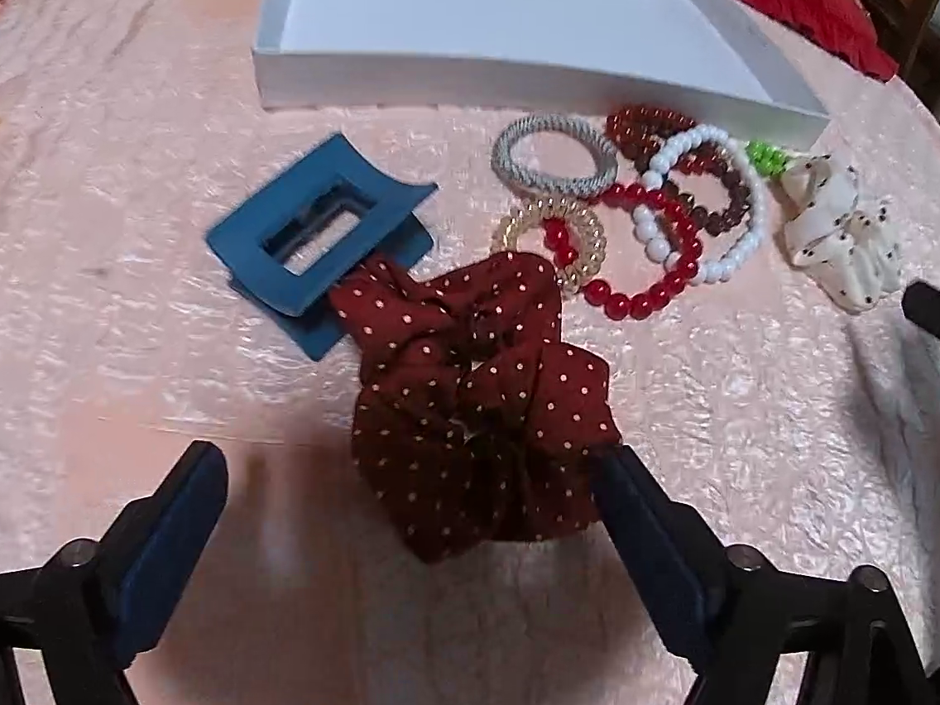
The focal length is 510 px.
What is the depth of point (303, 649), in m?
0.12
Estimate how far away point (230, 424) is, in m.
0.15
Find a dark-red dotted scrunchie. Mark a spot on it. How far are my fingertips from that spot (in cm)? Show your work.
Where the fingertips would meet: at (408, 455), depth ≈ 13.1 cm
Dark-red dotted scrunchie: at (475, 391), depth ≈ 13.1 cm
Ahead = object depth − fingertip depth = 13.1 − 13.1 = 0.0 cm
Right of the fingertips ≈ 1.7 cm
Down from the fingertips ≈ -1.7 cm
Distance = √(ahead² + right² + down²) = √(0.0² + 1.7² + (-1.7)²) = 2.4 cm
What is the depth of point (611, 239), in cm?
19.5
